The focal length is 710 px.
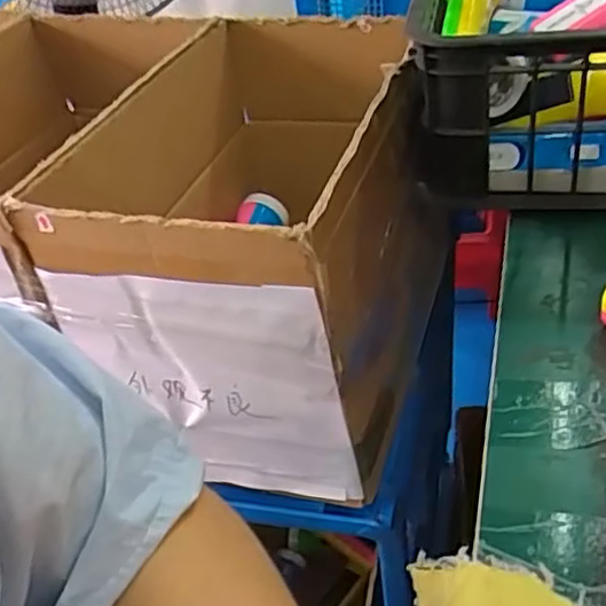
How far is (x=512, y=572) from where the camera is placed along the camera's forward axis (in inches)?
12.43

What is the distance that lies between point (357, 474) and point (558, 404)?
19.2 centimetres

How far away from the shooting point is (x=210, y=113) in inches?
27.74

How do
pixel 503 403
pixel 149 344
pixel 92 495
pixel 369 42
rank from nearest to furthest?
pixel 92 495 → pixel 503 403 → pixel 149 344 → pixel 369 42

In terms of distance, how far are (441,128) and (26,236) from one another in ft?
0.955

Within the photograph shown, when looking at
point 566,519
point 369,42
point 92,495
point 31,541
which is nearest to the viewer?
point 31,541

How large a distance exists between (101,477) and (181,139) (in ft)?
1.577

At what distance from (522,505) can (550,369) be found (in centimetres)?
9.7

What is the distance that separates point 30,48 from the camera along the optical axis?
804 millimetres

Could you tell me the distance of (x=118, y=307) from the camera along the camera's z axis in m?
0.493

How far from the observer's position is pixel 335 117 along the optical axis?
0.742 m

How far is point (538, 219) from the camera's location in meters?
0.515

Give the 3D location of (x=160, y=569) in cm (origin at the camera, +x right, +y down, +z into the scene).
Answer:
(-5.4, 10.2, 27.7)

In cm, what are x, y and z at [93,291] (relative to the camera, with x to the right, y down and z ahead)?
(-13.9, -0.7, 49.3)

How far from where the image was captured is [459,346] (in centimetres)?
142.2

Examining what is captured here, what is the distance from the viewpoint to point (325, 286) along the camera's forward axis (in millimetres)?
426

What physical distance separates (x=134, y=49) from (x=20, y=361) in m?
0.591

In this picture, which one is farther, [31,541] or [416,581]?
[416,581]

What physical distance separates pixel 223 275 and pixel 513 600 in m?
0.245

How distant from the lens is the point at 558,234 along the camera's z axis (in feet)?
1.654

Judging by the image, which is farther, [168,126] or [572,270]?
[168,126]

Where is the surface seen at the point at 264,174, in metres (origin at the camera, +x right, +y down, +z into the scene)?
(-0.042, -0.142, 0.801)

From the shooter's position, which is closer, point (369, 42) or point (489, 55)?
point (489, 55)
